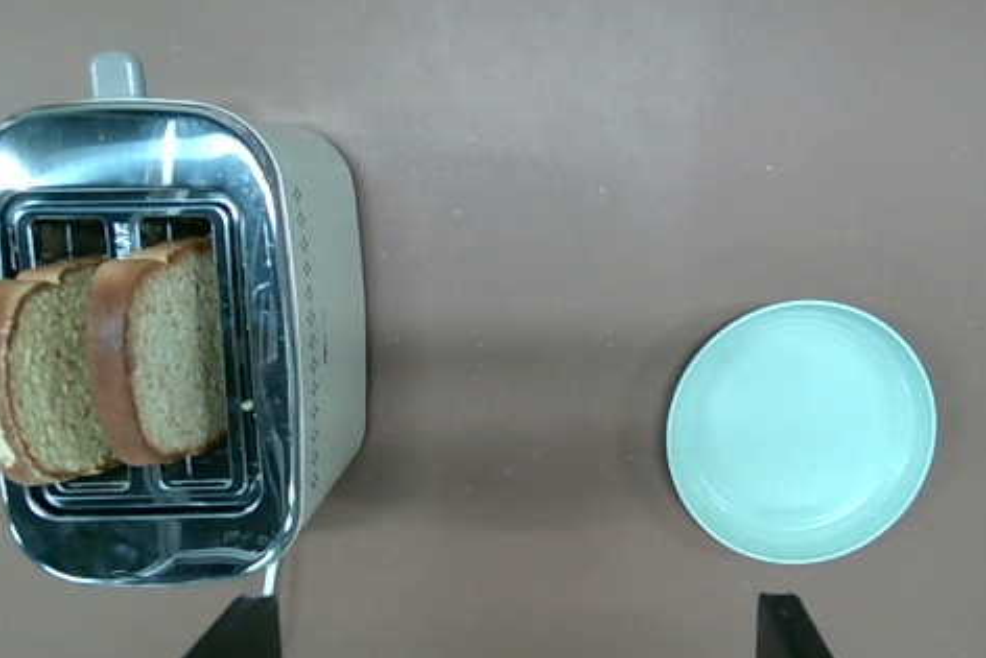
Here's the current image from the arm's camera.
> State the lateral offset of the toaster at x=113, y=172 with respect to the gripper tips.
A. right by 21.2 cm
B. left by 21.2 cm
B. left by 21.2 cm
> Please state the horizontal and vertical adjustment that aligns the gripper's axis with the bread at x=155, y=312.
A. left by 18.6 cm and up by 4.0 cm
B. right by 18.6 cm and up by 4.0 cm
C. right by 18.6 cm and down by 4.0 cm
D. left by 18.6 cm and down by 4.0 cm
A. left by 18.6 cm and up by 4.0 cm
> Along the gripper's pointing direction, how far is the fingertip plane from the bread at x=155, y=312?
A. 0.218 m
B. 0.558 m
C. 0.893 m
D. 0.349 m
A. 0.218 m
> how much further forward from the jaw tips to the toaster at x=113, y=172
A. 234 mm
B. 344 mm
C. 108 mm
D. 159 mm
A. 234 mm
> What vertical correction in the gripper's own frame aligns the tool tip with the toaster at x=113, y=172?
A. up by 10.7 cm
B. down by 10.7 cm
A. up by 10.7 cm
